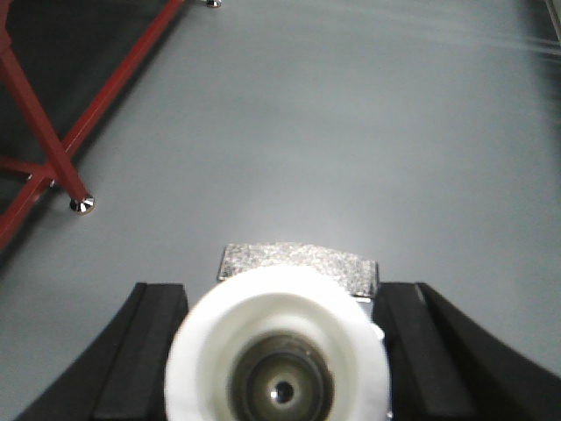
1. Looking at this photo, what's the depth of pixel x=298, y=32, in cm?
~201.7cm
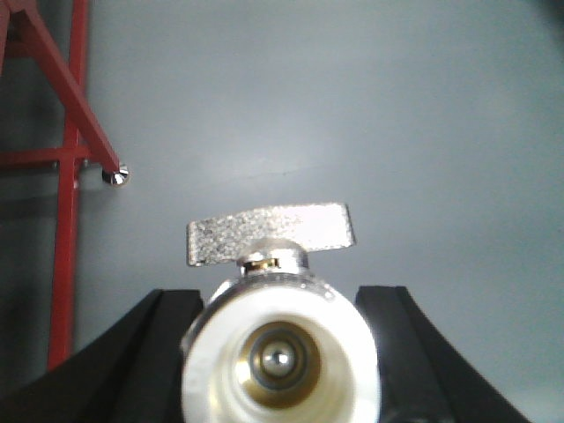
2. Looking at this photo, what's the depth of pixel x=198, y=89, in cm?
~141.4cm
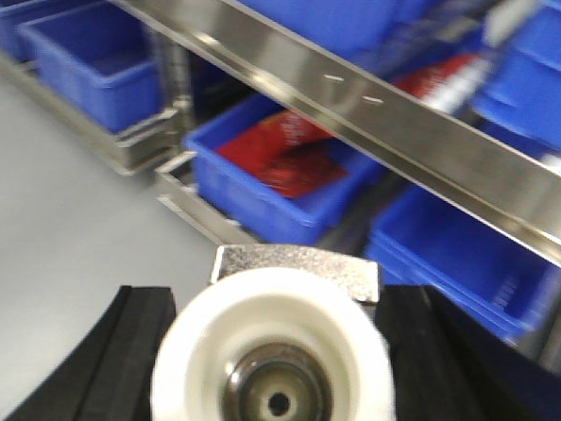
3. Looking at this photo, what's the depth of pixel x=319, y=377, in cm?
~11.1cm
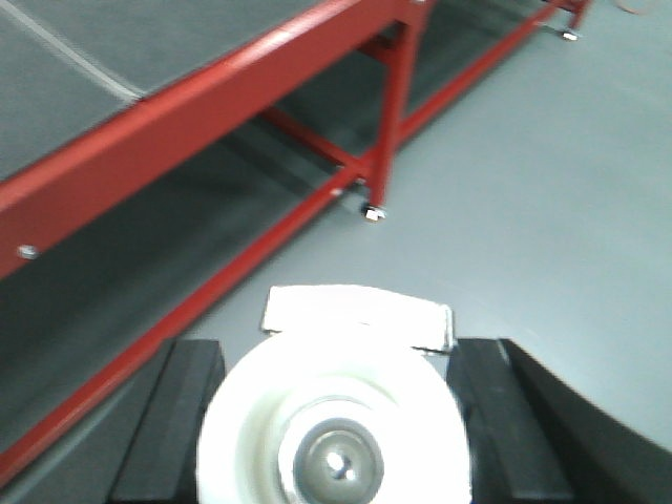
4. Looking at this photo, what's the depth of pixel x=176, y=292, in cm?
~133.8cm
